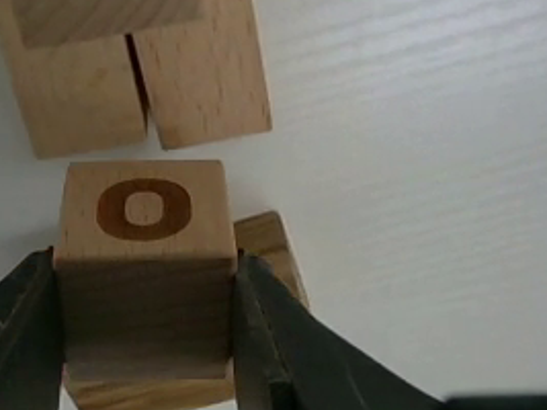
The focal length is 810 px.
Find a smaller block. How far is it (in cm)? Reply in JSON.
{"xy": [146, 238], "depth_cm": 13.8}
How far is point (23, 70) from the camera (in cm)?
16.2
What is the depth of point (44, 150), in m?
0.17
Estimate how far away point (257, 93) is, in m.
0.17
